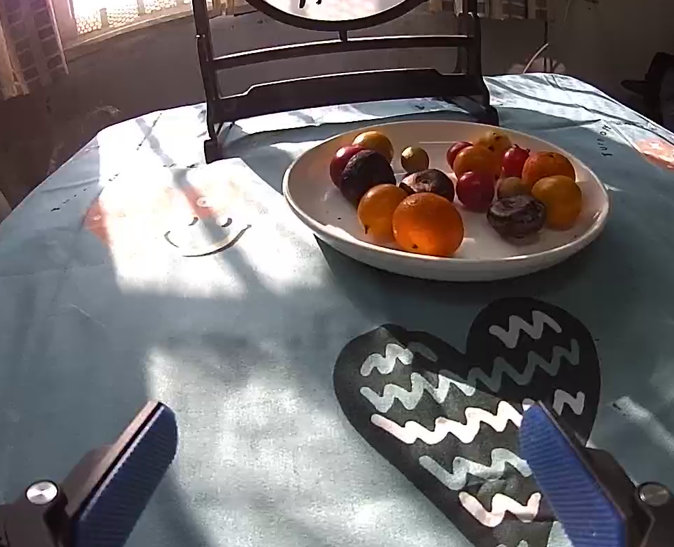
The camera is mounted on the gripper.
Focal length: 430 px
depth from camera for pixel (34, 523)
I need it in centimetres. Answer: 5.3
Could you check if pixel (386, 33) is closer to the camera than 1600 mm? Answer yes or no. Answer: Yes
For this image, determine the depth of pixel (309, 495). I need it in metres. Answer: 0.165
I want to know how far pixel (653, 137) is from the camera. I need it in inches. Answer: 16.8
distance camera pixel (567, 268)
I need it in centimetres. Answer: 26.6
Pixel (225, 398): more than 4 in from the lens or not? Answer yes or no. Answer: Yes
